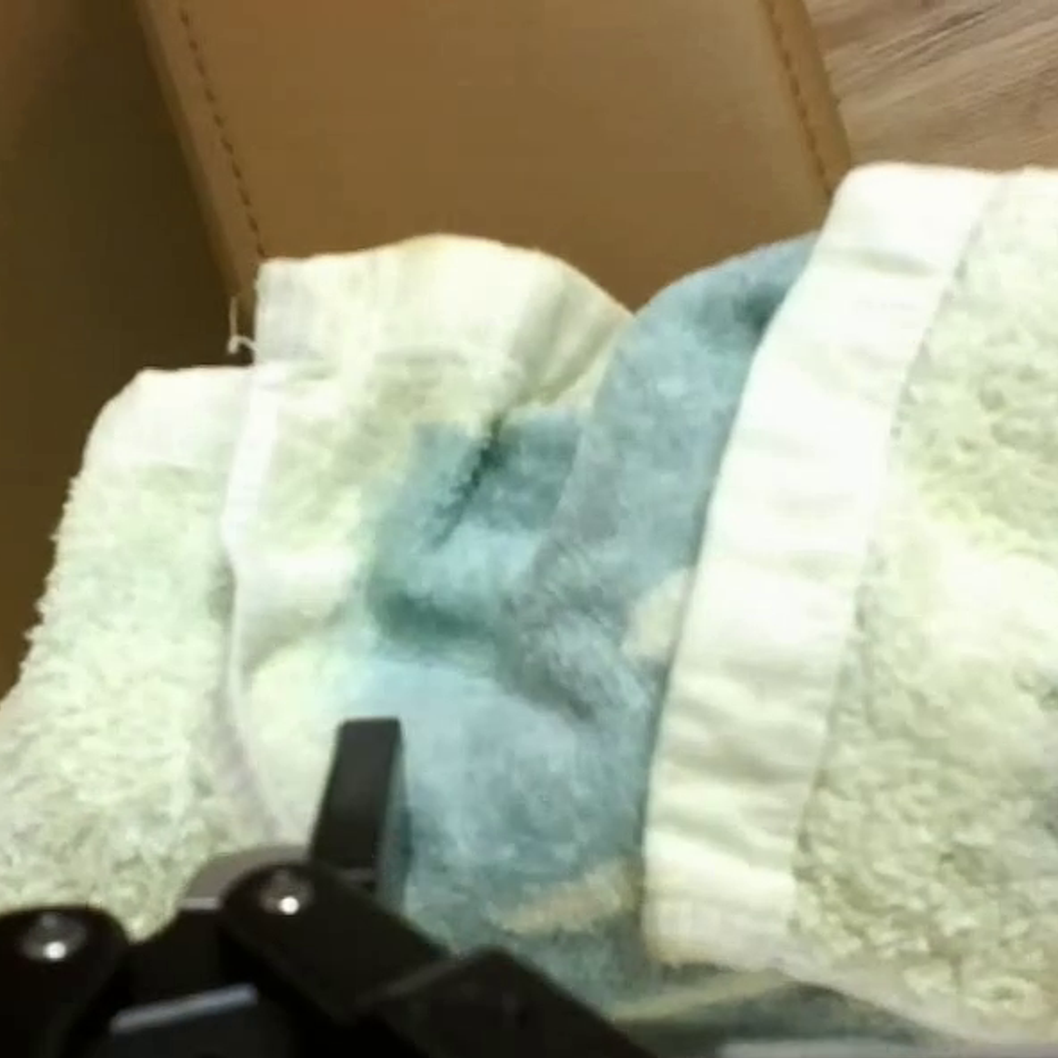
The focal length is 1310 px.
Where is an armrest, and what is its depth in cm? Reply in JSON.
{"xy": [597, 131], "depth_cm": 21.2}
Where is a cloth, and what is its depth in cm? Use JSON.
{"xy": [765, 556], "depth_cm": 15.2}
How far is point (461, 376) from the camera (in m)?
0.18
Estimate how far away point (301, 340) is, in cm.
18.7
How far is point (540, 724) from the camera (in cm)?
16.3
